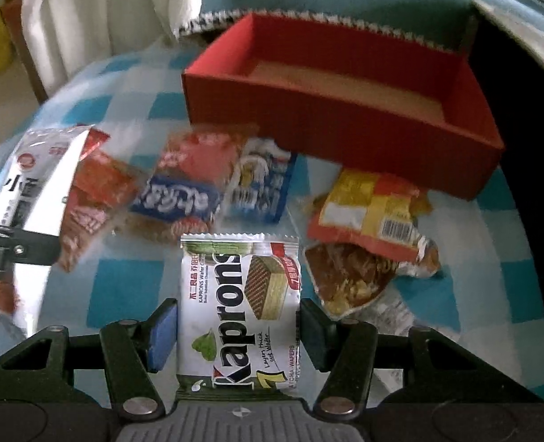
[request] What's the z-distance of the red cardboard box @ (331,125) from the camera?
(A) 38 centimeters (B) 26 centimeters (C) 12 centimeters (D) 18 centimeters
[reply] B
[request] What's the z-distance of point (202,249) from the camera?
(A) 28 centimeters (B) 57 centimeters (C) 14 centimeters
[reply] C
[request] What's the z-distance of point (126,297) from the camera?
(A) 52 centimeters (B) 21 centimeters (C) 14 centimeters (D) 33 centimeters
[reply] B
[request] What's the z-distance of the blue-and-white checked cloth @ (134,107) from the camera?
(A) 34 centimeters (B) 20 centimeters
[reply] A
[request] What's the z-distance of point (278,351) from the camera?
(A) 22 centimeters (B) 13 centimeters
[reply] B
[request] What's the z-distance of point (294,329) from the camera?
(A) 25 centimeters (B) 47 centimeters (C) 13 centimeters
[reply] C
